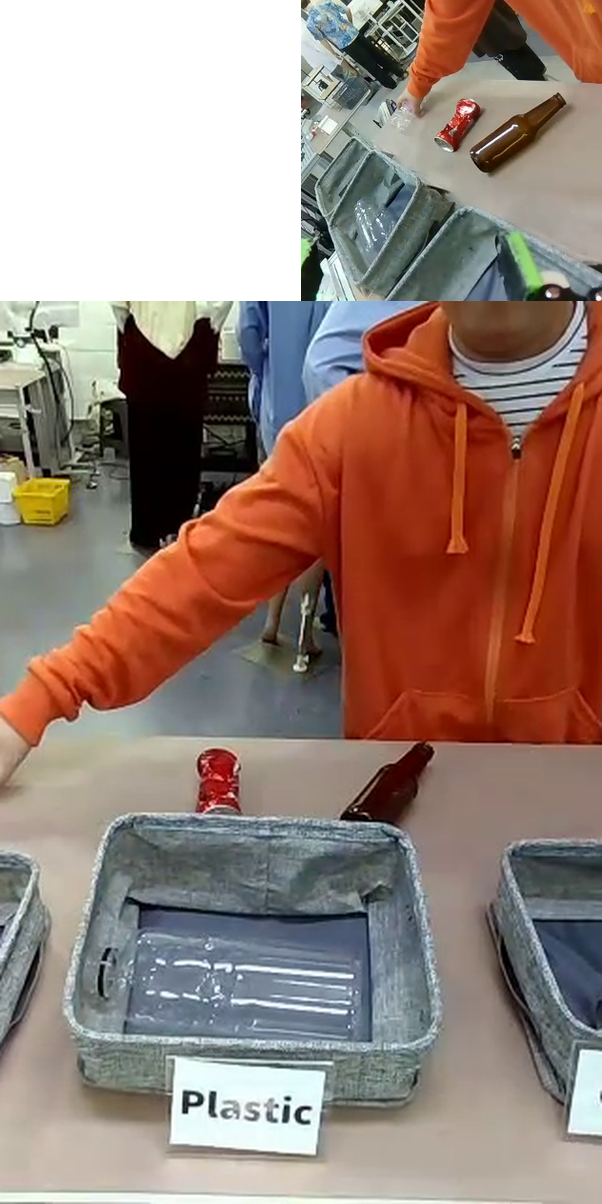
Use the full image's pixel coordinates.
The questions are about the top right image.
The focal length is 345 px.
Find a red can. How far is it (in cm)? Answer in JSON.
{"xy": [457, 124], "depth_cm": 75.7}
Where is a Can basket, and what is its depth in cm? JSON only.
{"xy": [479, 228], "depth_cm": 47.8}
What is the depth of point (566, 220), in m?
0.42
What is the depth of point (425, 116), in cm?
101.0
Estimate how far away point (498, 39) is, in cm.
154.4
